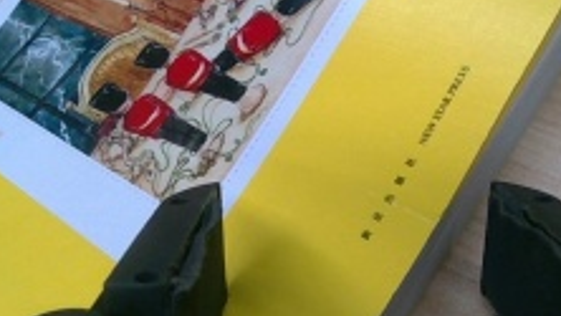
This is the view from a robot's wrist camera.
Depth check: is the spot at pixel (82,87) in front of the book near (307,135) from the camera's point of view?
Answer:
No.
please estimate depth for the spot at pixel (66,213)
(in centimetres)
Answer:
13.3 cm.
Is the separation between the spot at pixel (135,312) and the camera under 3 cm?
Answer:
No.
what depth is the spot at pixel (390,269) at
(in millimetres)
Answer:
97 mm.
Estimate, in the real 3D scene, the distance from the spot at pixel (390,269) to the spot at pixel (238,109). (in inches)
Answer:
2.0 in.
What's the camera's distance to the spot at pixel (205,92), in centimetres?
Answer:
13.3 cm.
